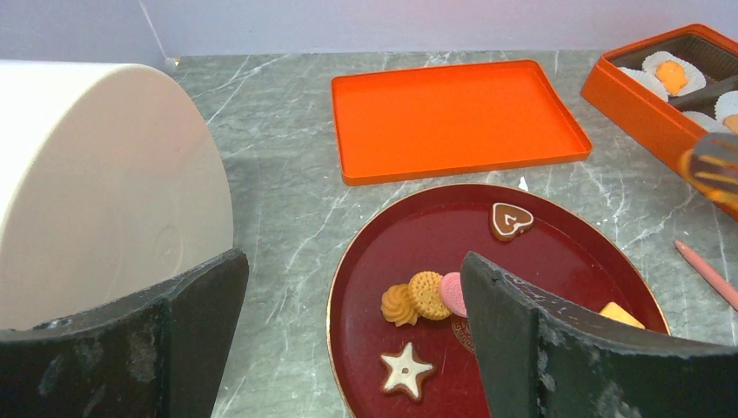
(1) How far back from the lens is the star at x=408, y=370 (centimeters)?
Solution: The star at x=408, y=370 sits about 32.1 centimeters away.
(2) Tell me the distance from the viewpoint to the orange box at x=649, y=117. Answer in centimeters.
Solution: I'd estimate 46.7 centimeters.
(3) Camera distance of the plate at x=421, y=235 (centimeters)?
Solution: 41.2 centimeters or so.
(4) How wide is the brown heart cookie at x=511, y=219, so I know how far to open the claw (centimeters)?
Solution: About 4.2 centimeters, judging by the image.
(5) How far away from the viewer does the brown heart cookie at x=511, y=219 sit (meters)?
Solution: Looks like 0.409 meters.
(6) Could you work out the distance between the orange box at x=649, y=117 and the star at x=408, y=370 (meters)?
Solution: Looks like 0.433 meters.
